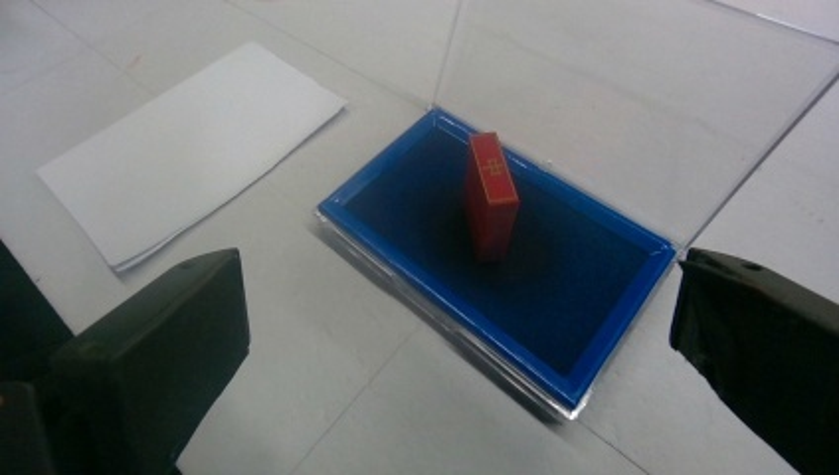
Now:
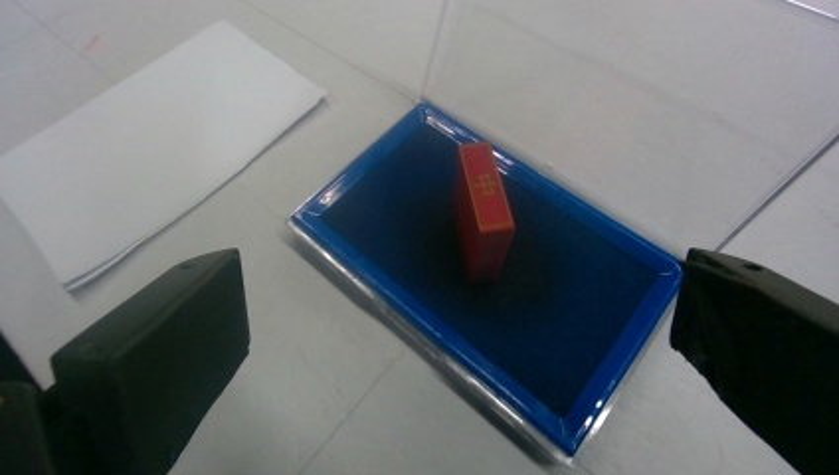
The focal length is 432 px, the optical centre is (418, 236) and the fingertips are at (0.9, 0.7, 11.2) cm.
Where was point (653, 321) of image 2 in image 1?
[644, 294]
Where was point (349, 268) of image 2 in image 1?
[370, 250]
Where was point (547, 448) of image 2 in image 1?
[551, 407]
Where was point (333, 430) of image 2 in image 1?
[356, 394]
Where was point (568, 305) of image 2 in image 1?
[568, 281]
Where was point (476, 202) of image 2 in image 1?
[485, 181]
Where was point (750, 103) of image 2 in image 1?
[730, 110]
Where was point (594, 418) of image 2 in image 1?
[592, 378]
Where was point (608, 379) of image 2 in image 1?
[604, 344]
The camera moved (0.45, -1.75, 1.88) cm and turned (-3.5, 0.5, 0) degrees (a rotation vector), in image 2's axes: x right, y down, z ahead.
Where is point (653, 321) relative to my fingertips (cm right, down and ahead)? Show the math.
Match in image 1: (644, 294)
Lens distortion: small
With the camera's turn undone = (644, 294) rotated by (3.5, -0.5, 0) degrees = (638, 267)
Shift in y = 267 - 321 = -54 px
Pixels from centre = 267 - 236 = 31 px
Depth = (focal length · move down - pixels from centre · move ahead) / shift = (432 · (-1.75) - 31 · 1.88) / (-54) = (-756 - 58.28) / (-54) = -814.28 / (-54) = 15.1 cm
Right of the camera = (x - centre x) · depth / focal length = (653 - 418) · 15.1 / 432 = 8.2 cm
Down from the camera = (y - centre y) · depth / focal length = (321 - 236) · 15.1 / 432 = 3.0 cm
From the fingertips = (right, down, depth) - fingertips = (8.2, 3.0, 15.1) - (0.9, 0.7, 11.2) = (7.3, 2.3, 3.9) cm
Would the fingertips close on that exact spot? no
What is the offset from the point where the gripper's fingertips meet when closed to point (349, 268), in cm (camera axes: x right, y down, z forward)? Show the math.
Match in image 1: (370, 250)
Lens distortion: small
With the camera's turn undone = (370, 250) rotated by (3.5, -0.5, 0) degrees = (366, 224)
Shift in y = 224 - 268 = -44 px
Pixels from centre = 224 - 236 = -12 px
Depth = (focal length · move down - pixels from centre · move ahead) / shift = (432 · (-1.75) - (-12) · 1.88) / (-44) = (-756 - (-22.56)) / (-44) = -733.44 / (-44) = 16.7 cm
Right of the camera = (x - centre x) · depth / focal length = (349 - 418) · 16.7 / 432 = -2.7 cm
Down from the camera = (y - centre y) · depth / focal length = (268 - 236) · 16.7 / 432 = 1.2 cm
From the fingertips = (right, down, depth) - fingertips = (-2.7, 1.2, 16.7) - (0.9, 0.7, 11.2) = (-3.6, 0.5, 5.5) cm
Would the fingertips close on that exact spot? no
